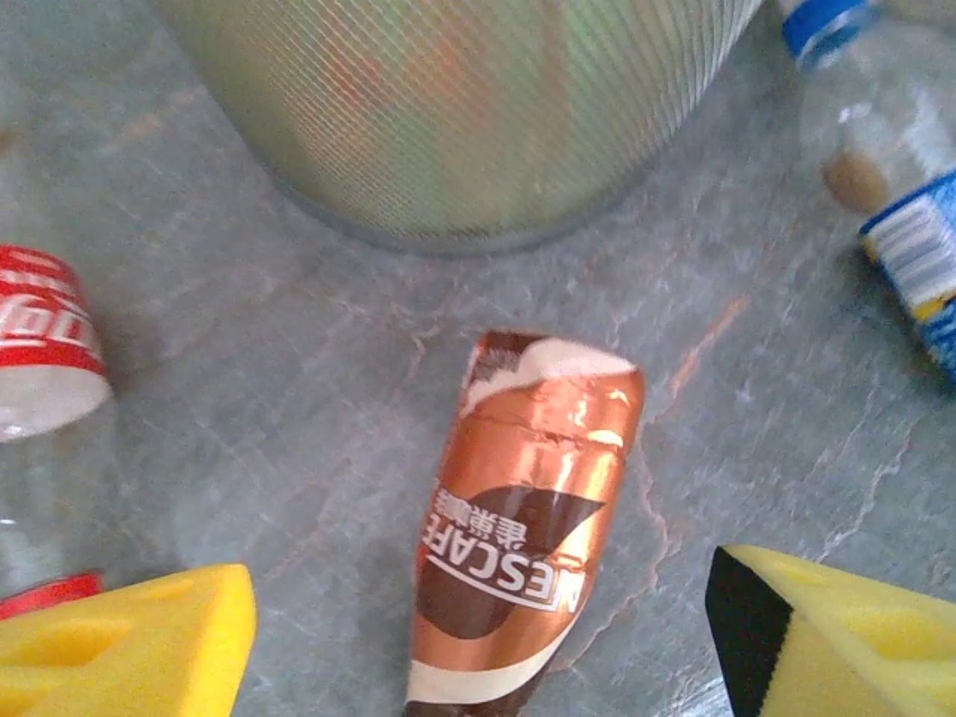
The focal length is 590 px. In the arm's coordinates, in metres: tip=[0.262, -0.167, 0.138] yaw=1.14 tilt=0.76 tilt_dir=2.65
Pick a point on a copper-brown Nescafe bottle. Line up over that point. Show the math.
Copper-brown Nescafe bottle: at (523, 523)
Spot straight below the gripper: (467, 563)
Gap right in the picture ≈ 0.016 m
Gap up in the picture ≈ 0.011 m
Picture right, in the arm's axes = (cos(yaw), sin(yaw)) = (cos(1.14), sin(1.14)) = (0.418, 0.909)
Picture up, in the arm's axes = (-sin(yaw), cos(yaw)) = (-0.909, 0.418)
Move = gap right · picture right + gap up · picture up = 0.016 · (0.418, 0.909) + 0.011 · (-0.909, 0.418) = (-0.003, 0.019) m
New position = tip + move = (0.262, -0.167) + (-0.003, 0.019) = (0.259, -0.148) m
Distance to move = √((-0.003)² + 0.019²) = 0.019 m
Already lined up (within 0.02 m)? 0.019 < 0.02, so yes
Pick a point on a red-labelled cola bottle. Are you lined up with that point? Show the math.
Red-labelled cola bottle: at (45, 374)
Spot straight below the gripper: (467, 563)
Gap right in the picture ≈ -0.133 m
Gap up in the picture ≈ 0.057 m
Picture right, in the arm's axes = (cos(yaw), sin(yaw)) = (cos(1.14), sin(1.14)) = (0.418, 0.909)
Picture up, in the arm's axes = (-sin(yaw), cos(yaw)) = (-0.909, 0.418)
Move = gap right · picture right + gap up · picture up = -0.133 · (0.418, 0.909) + 0.057 · (-0.909, 0.418) = (-0.107, -0.097) m
New position = tip + move = (0.262, -0.167) + (-0.107, -0.097) = (0.155, -0.264) m
Distance to move = √((-0.107)² + (-0.097)²) = 0.144 m
Lined up (within 0.02 m)? 0.144 ≥ 0.02, so no
